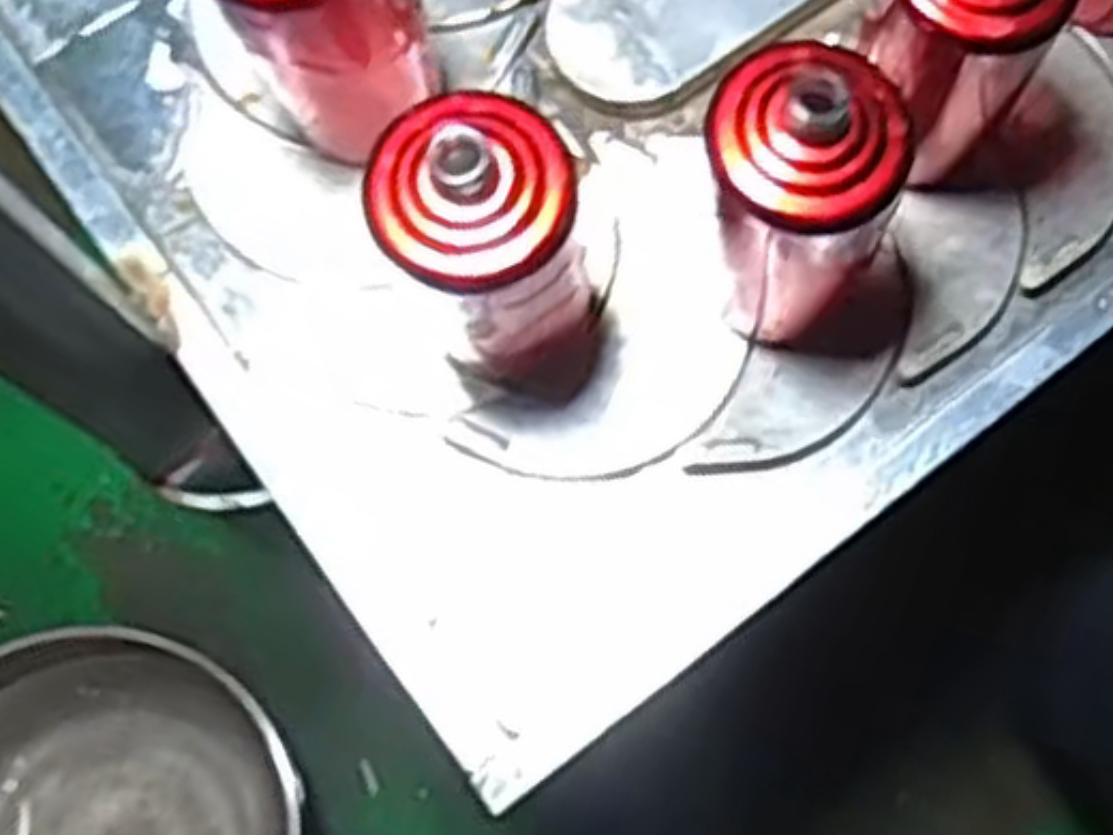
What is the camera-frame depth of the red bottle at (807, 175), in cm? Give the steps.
Edges: (791, 41), (791, 345)
True span across the line of sight ~ 13.5 cm
Apparent span = 345 - 41 = 304 px
Focal length ~ 1510 px
Depth = focal length * true span / apparent span = 1510 * 13.5 / 304 = 67.1 cm
